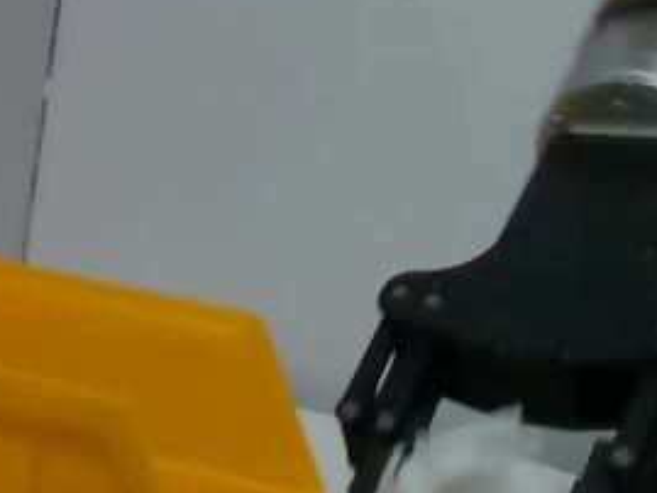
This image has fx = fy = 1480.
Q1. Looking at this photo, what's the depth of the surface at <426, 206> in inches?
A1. 34.9 in

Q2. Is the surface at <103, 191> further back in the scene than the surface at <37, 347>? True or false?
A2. True

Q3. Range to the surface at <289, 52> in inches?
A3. 35.0 in

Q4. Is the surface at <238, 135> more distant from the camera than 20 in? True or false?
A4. True

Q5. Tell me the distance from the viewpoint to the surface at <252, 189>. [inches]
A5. 35.7 in

